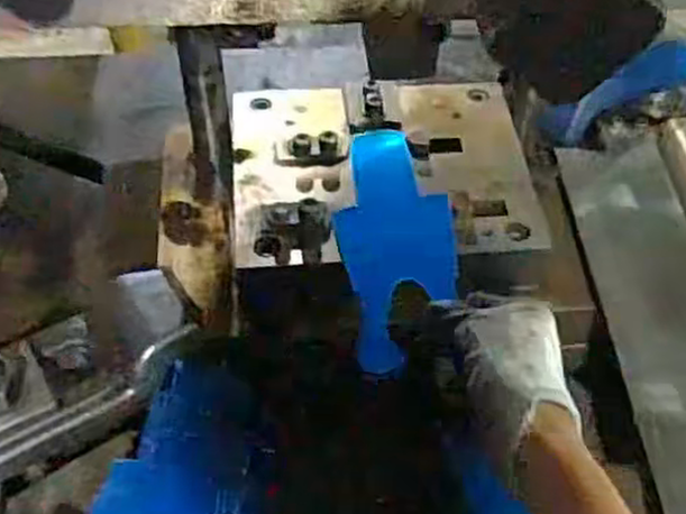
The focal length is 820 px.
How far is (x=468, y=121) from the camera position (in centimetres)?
57.9

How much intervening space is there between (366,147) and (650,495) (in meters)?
0.280

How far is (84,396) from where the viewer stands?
48.2 centimetres

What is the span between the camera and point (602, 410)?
48.7 cm

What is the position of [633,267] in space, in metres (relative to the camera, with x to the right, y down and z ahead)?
(0.196, 0.007, 0.546)

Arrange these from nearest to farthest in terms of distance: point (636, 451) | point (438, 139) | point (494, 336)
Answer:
point (494, 336) → point (636, 451) → point (438, 139)

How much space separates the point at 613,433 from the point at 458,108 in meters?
0.250

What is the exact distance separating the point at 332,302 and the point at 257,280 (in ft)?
0.168

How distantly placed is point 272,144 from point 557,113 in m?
0.218

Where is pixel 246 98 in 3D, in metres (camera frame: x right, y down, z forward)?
(-0.070, -0.116, 0.605)

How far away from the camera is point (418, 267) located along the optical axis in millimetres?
488

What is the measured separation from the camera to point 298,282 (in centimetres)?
50.1

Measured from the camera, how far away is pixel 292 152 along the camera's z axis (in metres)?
0.558

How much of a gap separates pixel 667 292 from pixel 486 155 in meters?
0.151

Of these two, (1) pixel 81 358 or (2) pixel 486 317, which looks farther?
(1) pixel 81 358

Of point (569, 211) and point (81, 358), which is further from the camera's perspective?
point (569, 211)

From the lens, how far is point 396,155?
55.2 cm

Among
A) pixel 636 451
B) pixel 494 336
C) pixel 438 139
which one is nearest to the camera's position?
pixel 494 336

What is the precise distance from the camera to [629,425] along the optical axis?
47.6 cm

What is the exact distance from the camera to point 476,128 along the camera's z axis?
1.884ft

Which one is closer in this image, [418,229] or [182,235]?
[418,229]

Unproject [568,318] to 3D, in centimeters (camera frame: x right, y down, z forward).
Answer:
(14.2, 3.9, 51.2)

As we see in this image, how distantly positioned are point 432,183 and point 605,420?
184mm
